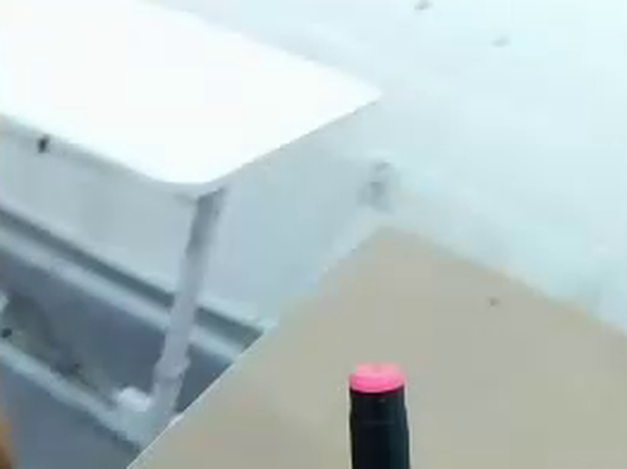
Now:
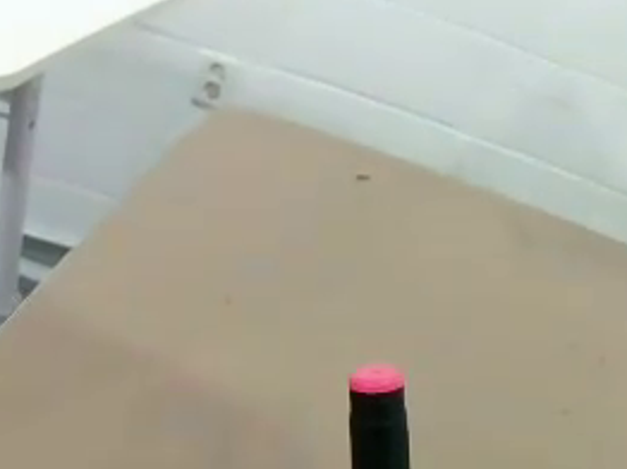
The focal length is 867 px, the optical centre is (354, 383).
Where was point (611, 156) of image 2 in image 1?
out of view
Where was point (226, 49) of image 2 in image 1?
[394, 151]
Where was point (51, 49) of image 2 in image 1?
[243, 159]
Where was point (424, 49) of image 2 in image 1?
[575, 169]
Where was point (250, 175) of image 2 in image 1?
[401, 293]
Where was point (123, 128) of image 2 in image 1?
[292, 213]
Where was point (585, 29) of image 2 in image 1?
out of view
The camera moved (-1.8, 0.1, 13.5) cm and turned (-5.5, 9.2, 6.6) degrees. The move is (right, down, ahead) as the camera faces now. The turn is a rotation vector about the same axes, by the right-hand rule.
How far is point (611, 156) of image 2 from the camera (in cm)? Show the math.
Match in image 1: out of view, so can't triangulate
Depth by eye ~ 160.2 cm
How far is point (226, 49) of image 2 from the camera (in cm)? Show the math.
Match in image 1: (394, 151)
Lens distortion: too large to triangulate
Depth by eye ~ 160.8 cm
